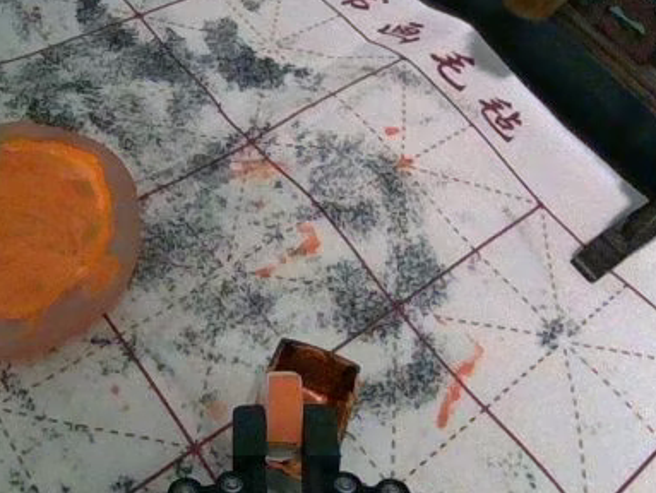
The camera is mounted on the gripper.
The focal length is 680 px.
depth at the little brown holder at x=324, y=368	218 mm
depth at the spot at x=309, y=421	154 mm
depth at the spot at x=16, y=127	265 mm
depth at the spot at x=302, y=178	299 mm
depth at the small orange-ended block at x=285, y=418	157 mm
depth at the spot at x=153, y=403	235 mm
